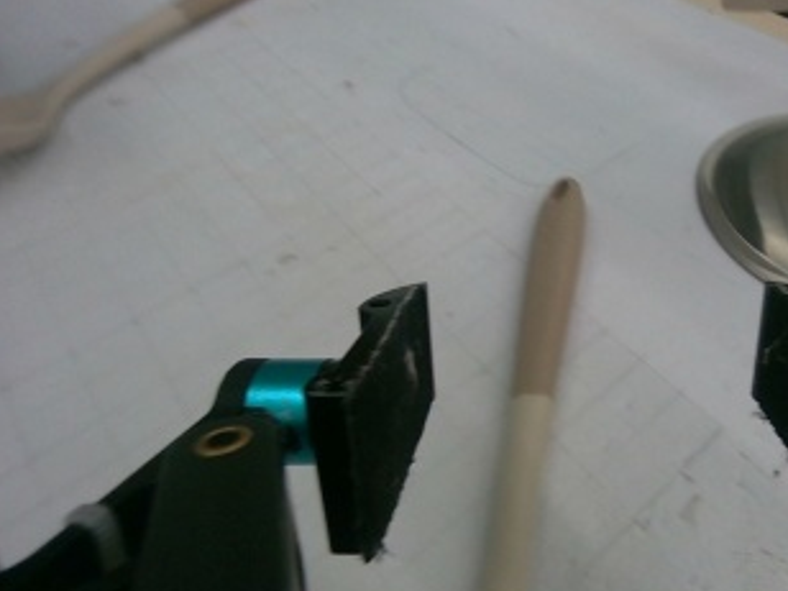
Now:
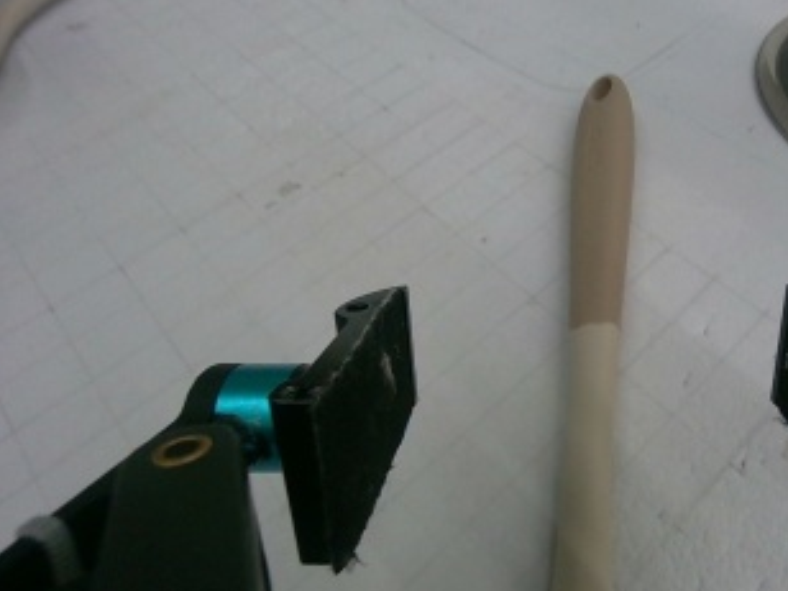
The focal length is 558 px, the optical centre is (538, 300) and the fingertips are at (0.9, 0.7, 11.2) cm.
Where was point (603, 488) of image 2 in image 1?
[526, 536]
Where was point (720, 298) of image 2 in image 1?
[644, 376]
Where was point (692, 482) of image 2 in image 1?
[600, 535]
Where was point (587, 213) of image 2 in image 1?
[535, 298]
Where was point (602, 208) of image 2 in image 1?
[548, 294]
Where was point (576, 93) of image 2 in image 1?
[542, 189]
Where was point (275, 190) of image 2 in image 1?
[275, 260]
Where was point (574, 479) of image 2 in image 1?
[499, 530]
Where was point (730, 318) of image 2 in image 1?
[650, 395]
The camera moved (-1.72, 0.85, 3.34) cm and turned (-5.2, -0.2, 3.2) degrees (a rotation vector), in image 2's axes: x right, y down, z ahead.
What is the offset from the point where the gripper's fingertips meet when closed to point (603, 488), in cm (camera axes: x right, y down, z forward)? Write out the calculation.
Same point in image 1: (526, 536)
Lens distortion: small
Corrected for the turn = (526, 536) rotated by (5.2, 0.2, -3.2) degrees = (540, 479)
Shift in x = 540 − 603 = -63 px
Pixels from centre = 540 − 538 = 2 px
Depth = (focal length × move right − pixels from centre × move ahead) ÷ shift = (558 × (-1.72) − 2 × 3.34) ÷ (-63) = (-959.76 − 6.68) ÷ (-63) = -966.44 ÷ (-63) = 15.3 cm
Right of the camera = (x − centre x) × depth ÷ focal length = (603 − 538) × 15.3 ÷ 558 = 1.8 cm
Down from the camera = (y − centre y) × depth ÷ focal length = (488 − 300) × 15.3 ÷ 558 = 5.2 cm
From the fingertips = (right, down, depth) − fingertips = (1.8, 5.2, 15.3) − (0.9, 0.7, 11.2) = (0.9, 4.5, 4.1) cm
Between the fingers? no
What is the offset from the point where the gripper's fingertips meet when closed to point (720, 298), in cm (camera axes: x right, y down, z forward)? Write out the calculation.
Same point in image 1: (644, 376)
Lens distortion: small
Corrected for the turn = (644, 376) rotated by (5.2, 0.2, -3.2) degrees = (648, 319)
Shift in x = 648 − 720 = -72 px
Pixels from centre = 648 − 538 = 110 px
Depth = (focal length × move right − pixels from centre × move ahead) ÷ shift = (558 × (-1.72) − 110 × 3.34) ÷ (-72) = (-959.76 − 367.4) ÷ (-72) = -1327.16 ÷ (-72) = 18.4 cm
Right of the camera = (x − centre x) × depth ÷ focal length = (720 − 538) × 18.4 ÷ 558 = 6.0 cm
Down from the camera = (y − centre y) × depth ÷ focal length = (298 − 300) × 18.4 ÷ 558 = -0.1 cm
From the fingertips = (right, down, depth) − fingertips = (6.0, -0.1, 18.4) − (0.9, 0.7, 11.2) = (5.1, -0.8, 7.2) cm
Between the fingers? no
